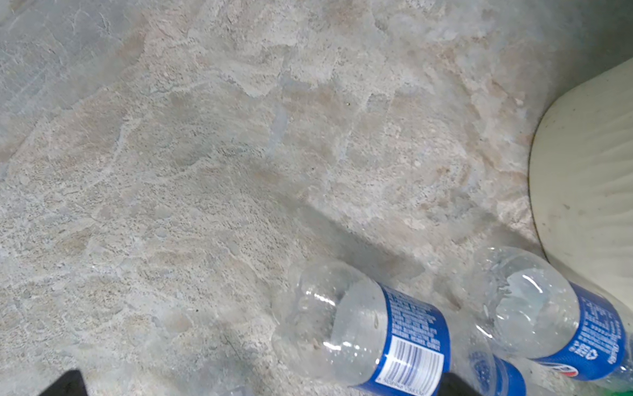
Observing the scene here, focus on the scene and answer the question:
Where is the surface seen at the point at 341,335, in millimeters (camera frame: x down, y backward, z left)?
(69, -202, -11)

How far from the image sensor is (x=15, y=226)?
186mm

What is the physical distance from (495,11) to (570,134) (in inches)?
4.97

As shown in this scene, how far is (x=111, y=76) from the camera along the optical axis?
0.218 meters

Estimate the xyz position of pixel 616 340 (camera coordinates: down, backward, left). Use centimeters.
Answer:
(8.1, -26.0, -18.1)

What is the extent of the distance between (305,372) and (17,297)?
17.2 centimetres

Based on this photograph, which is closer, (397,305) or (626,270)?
(397,305)

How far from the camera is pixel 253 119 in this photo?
0.251 metres

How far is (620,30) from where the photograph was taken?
41.2 cm

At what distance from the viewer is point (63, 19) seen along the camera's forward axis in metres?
0.211

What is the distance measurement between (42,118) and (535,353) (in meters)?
0.336

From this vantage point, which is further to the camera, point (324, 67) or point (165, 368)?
point (324, 67)

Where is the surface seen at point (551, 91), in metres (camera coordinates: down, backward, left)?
(-0.091, -0.362, -0.208)

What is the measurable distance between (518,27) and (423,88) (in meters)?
0.127

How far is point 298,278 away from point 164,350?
9.2 cm

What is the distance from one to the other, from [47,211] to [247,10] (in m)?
0.189

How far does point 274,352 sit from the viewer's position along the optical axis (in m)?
0.233

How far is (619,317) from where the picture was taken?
0.886ft

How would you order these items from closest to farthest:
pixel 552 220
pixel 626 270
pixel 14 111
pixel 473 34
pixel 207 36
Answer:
pixel 14 111
pixel 207 36
pixel 626 270
pixel 552 220
pixel 473 34

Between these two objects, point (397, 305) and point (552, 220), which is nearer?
point (397, 305)

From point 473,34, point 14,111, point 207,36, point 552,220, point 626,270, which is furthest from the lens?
point 473,34

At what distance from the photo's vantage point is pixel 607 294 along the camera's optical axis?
29.5 cm

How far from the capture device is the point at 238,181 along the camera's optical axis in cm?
24.0
